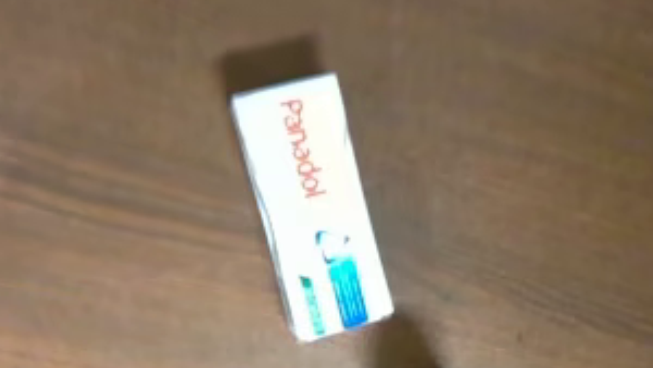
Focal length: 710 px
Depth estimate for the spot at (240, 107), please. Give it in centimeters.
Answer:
Relative to the camera, the spot at (240, 107) sits at a depth of 33.7cm.
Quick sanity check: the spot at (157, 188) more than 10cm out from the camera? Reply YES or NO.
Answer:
YES.
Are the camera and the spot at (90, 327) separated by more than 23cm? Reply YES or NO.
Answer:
YES.
